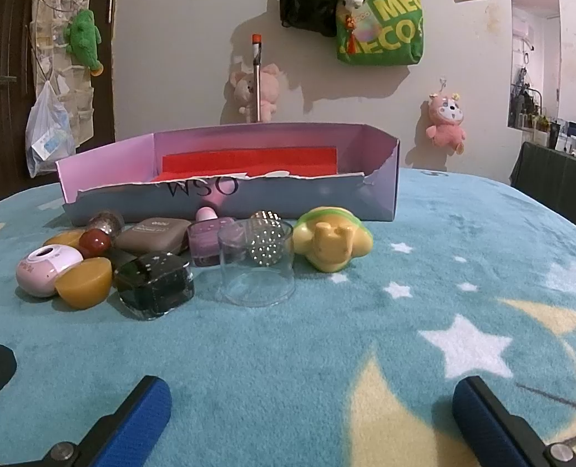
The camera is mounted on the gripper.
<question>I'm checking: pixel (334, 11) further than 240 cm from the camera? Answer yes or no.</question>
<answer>no</answer>
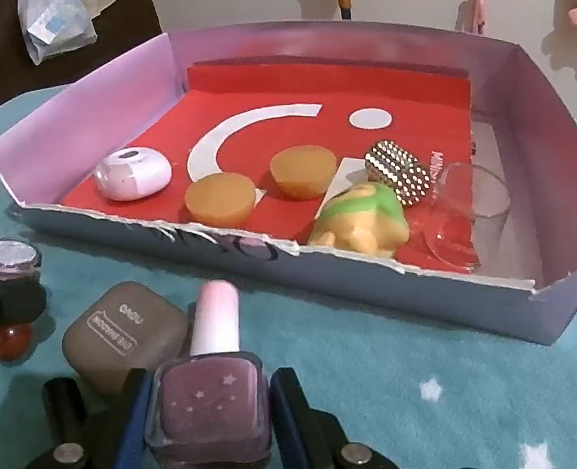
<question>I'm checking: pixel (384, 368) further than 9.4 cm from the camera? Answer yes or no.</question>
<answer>yes</answer>
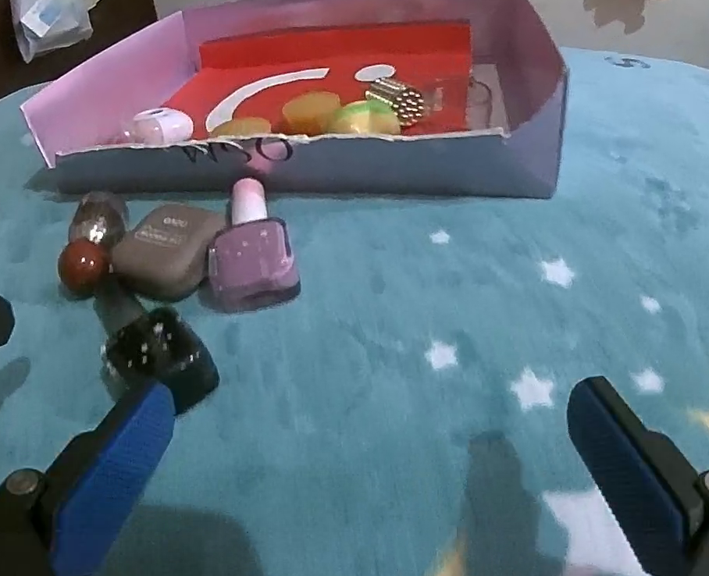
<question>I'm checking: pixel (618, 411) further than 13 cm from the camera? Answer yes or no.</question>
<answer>no</answer>
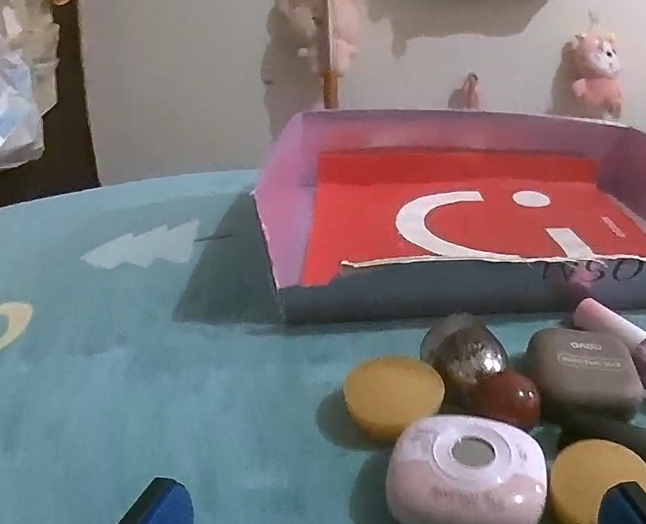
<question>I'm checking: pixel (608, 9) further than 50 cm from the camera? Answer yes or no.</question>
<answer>yes</answer>
